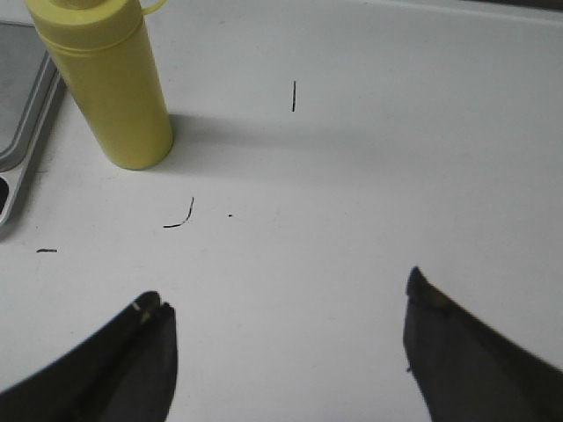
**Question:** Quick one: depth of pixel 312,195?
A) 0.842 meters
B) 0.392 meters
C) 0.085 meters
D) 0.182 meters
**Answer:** B) 0.392 meters

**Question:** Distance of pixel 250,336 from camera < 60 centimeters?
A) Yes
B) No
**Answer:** A) Yes

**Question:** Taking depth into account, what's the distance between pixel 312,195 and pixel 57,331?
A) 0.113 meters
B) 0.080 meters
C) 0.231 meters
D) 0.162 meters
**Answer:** C) 0.231 meters

